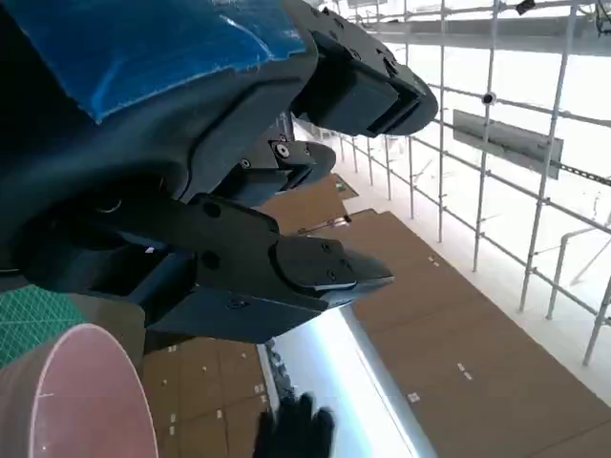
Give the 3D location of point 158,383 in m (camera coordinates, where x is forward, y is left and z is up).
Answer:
(2.664, 1.041, -1.087)

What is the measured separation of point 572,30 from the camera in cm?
214.5

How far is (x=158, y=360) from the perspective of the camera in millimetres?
2843

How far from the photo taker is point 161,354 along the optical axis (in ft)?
9.492

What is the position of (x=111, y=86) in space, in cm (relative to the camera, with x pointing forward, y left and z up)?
(5.2, 2.7, 2.0)

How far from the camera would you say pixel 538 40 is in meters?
2.373

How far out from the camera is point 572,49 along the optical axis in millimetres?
2175

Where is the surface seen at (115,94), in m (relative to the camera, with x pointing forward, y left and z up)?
(0.052, 0.027, 0.019)

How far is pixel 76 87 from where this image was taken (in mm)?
50

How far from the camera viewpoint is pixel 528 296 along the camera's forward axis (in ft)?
9.881

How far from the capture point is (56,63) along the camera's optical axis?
5.0 centimetres

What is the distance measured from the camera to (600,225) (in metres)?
2.458
